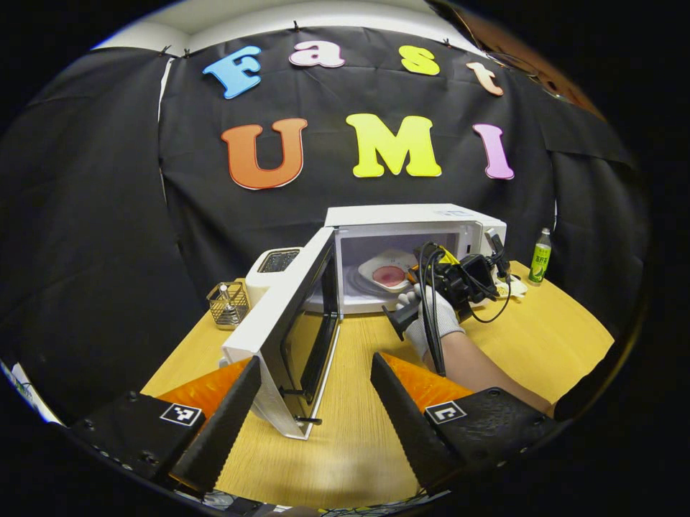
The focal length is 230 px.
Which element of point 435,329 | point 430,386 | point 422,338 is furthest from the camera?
point 422,338

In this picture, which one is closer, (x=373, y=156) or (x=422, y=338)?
(x=422, y=338)

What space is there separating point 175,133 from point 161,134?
6.9cm

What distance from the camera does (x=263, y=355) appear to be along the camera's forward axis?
0.435 ft

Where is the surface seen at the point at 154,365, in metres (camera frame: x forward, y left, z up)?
(0.573, 0.737, -0.483)

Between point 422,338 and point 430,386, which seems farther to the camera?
point 422,338

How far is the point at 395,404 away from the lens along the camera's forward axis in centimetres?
9.4

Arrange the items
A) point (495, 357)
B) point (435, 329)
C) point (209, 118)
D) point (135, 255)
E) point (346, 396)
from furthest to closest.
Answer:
1. point (209, 118)
2. point (135, 255)
3. point (495, 357)
4. point (346, 396)
5. point (435, 329)

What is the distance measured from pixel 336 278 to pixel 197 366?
1.251ft

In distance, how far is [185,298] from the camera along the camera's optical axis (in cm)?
75.8

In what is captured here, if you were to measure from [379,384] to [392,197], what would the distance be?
807mm

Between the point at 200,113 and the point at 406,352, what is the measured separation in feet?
3.69

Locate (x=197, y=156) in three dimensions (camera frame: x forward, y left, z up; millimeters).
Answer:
(657, 544, 452)

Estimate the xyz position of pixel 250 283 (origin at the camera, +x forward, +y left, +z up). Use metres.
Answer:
(0.426, 0.187, -0.056)

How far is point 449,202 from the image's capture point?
0.84 metres

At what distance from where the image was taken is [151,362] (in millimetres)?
563

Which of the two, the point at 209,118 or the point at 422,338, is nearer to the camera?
the point at 422,338

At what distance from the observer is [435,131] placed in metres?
0.76

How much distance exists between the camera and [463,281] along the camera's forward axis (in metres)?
0.32

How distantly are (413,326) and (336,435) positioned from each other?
21.8 centimetres

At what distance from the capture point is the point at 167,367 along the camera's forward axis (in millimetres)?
330

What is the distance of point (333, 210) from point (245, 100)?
64.2 centimetres

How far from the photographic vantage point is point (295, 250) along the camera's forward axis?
591mm
